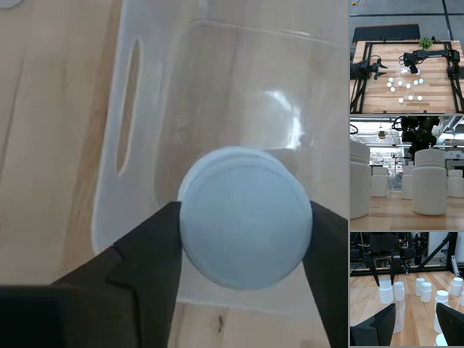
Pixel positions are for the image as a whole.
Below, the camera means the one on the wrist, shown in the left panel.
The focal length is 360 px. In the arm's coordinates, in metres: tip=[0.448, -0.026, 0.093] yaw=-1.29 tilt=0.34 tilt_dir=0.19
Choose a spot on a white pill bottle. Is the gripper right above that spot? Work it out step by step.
White pill bottle: pixel (246, 217)
Where the gripper would land: (240, 216)
Error right in the image ≈ -0.001 m
Error up in the image ≈ 0.001 m
Image right, in the arm's axes = (cos(yaw), sin(yaw)) = (cos(-1.29), sin(-1.29)) = (0.277, -0.961)
Image up, in the arm's axes = (-sin(yaw), cos(yaw)) = (0.961, 0.277)
Move = error right × image right + error up × image up = -0.001 × (0.277, -0.961) + 0.001 × (0.961, 0.277) = (0.001, 0.001) m
New position = tip + move = (0.448, -0.026) + (0.001, 0.001) = (0.449, -0.025) m
Distance to move = √(0.001² + 0.001²) = 0.001 m
Lined up (within 0.02 m)? 0.001 < 0.02, so yes
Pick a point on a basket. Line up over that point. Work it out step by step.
Basket: pixel (295, 130)
Where the gripper would land: (240, 216)
Error right in the image ≈ 0.046 m
Error up in the image ≈ 0.032 m
Image right, in the arm's axes = (cos(yaw), sin(yaw)) = (cos(-1.29), sin(-1.29)) = (0.277, -0.961)
Image up, in the arm's axes = (-sin(yaw), cos(yaw)) = (0.961, 0.277)
Move = error right × image right + error up × image up = 0.046 × (0.277, -0.961) + 0.032 × (0.961, 0.277) = (0.043, -0.035) m
New position = tip + move = (0.448, -0.026) + (0.043, -0.035) = (0.491, -0.061) m
Distance to move = √(0.043² + (-0.035)²) = 0.055 m
Lined up to begin with (within 0.02 m)? 0.055 ≥ 0.02, so no
